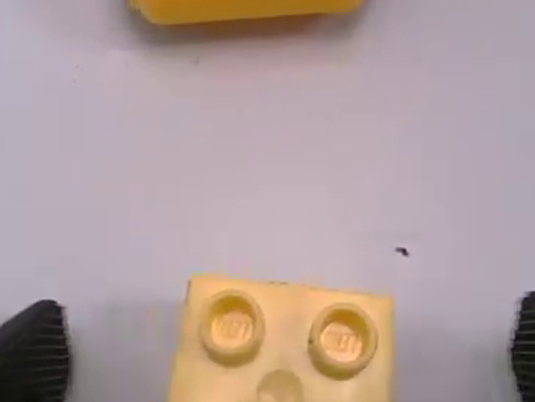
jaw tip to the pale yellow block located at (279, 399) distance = 1.5 cm
